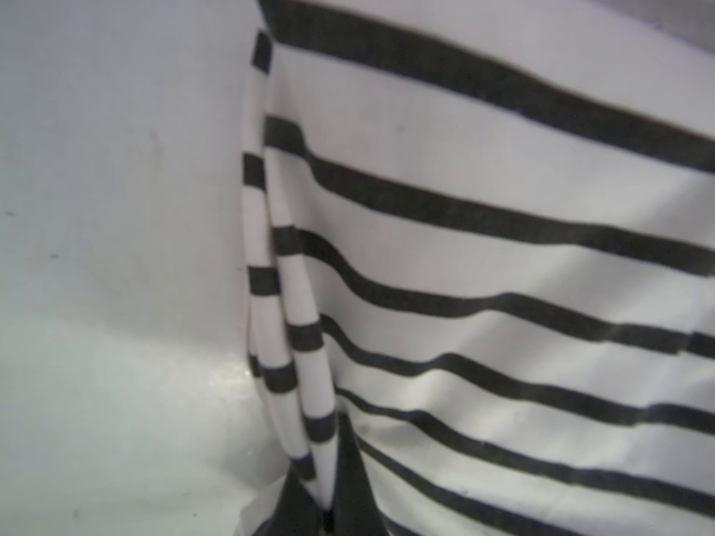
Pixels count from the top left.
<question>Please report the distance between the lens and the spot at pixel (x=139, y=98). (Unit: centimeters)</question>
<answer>It's roughly 6.5 centimeters from the lens.</answer>
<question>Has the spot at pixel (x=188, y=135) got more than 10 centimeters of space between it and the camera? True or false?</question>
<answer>False.</answer>
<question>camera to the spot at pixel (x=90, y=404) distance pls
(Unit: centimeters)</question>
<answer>The spot at pixel (x=90, y=404) sits about 9.0 centimeters away.</answer>
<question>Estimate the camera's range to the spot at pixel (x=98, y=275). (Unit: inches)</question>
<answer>3.0 inches.</answer>
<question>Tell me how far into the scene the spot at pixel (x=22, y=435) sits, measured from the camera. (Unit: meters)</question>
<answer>I'd say 0.091 meters.</answer>
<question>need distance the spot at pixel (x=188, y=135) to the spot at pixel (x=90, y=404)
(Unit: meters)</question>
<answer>It's about 0.088 meters.</answer>
